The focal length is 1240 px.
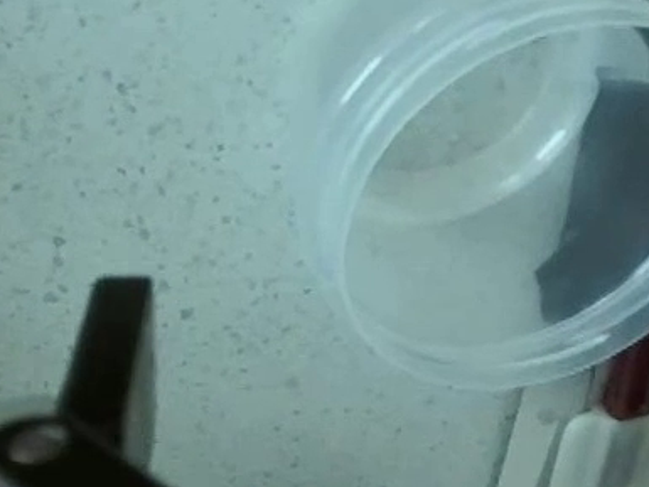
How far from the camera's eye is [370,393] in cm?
43.0

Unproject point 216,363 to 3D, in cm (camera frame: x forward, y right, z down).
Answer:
(40.0, -3.5, 3.9)

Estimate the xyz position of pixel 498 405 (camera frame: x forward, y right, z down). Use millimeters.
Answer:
(453, 62, 58)

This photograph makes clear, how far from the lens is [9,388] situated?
38.1cm

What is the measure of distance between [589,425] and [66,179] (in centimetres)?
22.3

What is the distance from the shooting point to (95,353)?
132 millimetres

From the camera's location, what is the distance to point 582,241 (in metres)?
0.38

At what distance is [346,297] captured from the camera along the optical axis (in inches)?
11.55

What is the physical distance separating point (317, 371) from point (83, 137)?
0.13 meters

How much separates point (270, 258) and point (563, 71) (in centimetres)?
10.4

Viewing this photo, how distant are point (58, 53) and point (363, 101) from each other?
8.9cm

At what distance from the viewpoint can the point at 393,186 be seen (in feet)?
1.23

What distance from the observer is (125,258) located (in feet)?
1.19

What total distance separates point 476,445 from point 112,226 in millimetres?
178

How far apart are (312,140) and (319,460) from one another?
0.607 ft

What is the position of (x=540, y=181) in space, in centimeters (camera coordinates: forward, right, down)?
(38.9, 6.7, -2.0)

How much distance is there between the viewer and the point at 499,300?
0.42m

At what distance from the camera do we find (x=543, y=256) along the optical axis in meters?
0.41
